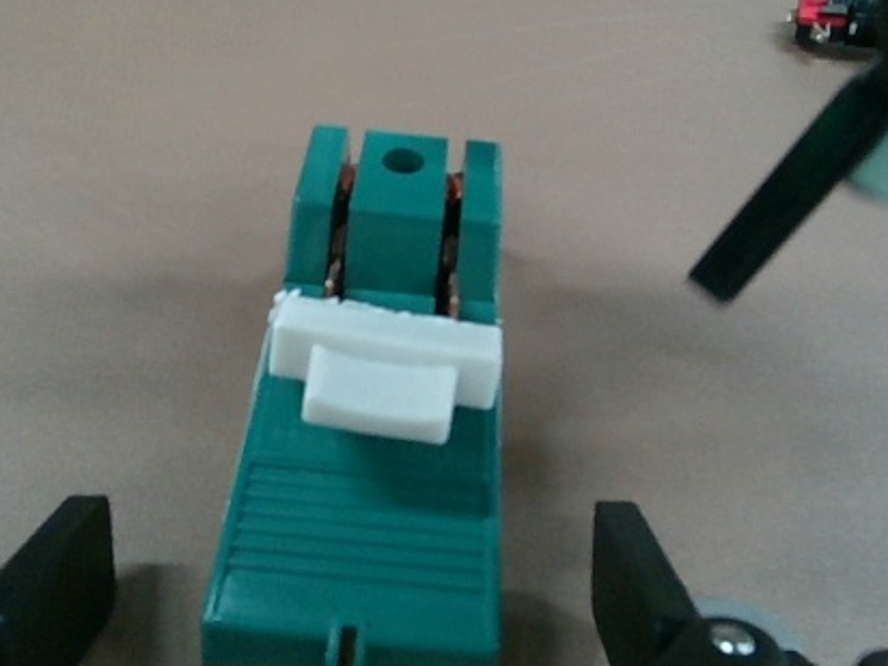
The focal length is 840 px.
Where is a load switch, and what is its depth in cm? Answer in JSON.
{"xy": [361, 535], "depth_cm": 12.7}
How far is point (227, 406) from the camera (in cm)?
18.0
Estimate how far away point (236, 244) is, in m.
0.220
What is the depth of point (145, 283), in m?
0.207
